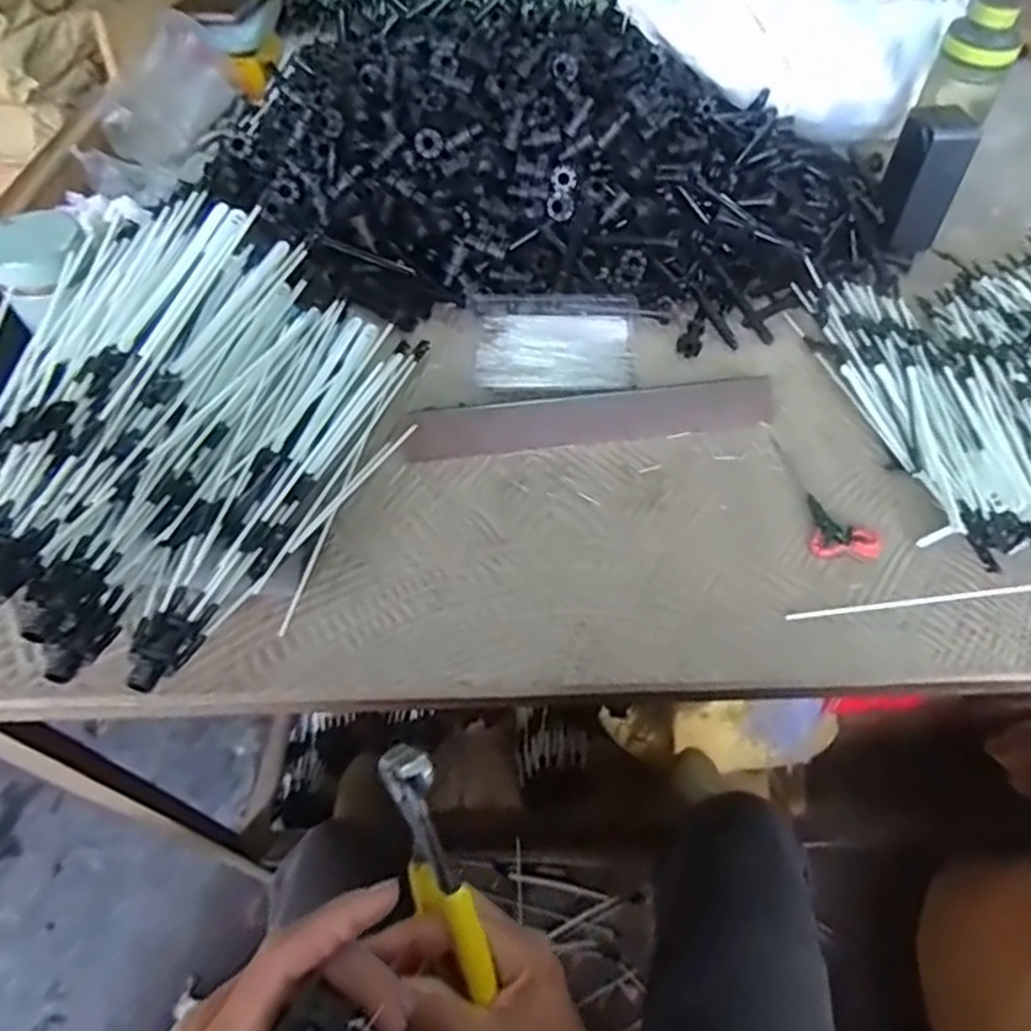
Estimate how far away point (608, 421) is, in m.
0.56
